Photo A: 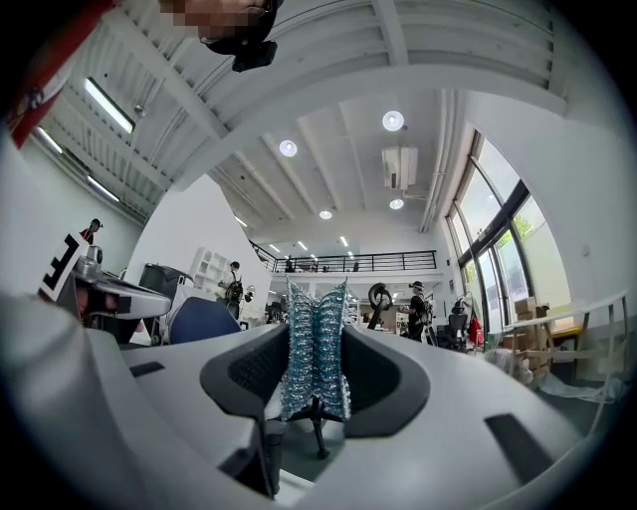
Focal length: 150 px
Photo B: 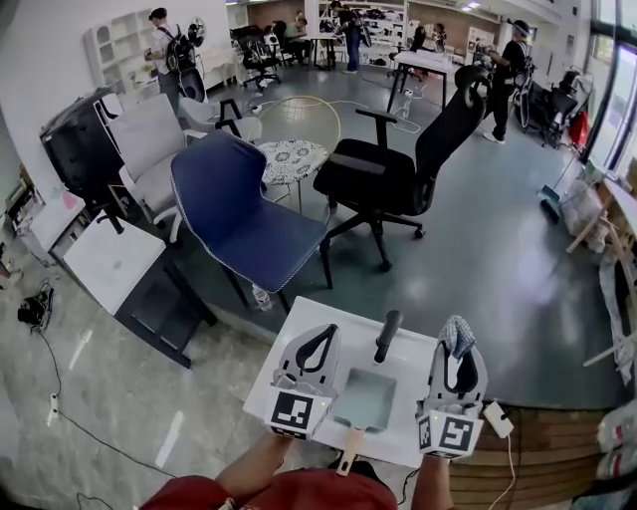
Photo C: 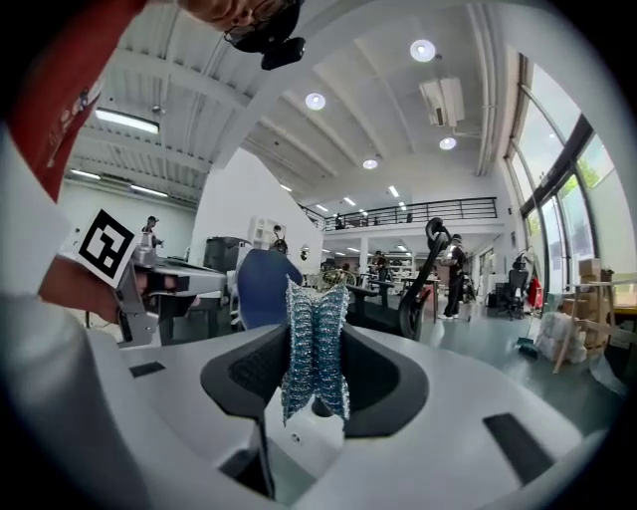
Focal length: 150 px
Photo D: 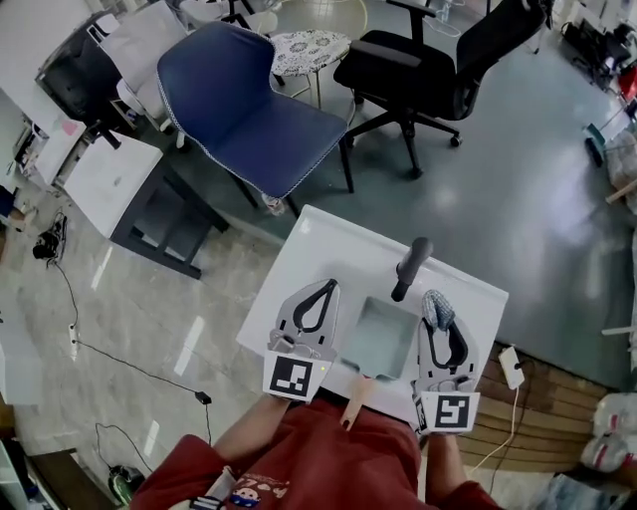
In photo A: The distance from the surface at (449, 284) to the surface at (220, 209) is 752 cm.
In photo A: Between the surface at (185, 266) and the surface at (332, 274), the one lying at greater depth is the surface at (332, 274).
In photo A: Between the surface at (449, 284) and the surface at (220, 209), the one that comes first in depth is the surface at (220, 209).
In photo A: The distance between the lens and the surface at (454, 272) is 393 cm.
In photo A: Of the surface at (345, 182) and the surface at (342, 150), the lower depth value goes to the surface at (342, 150).
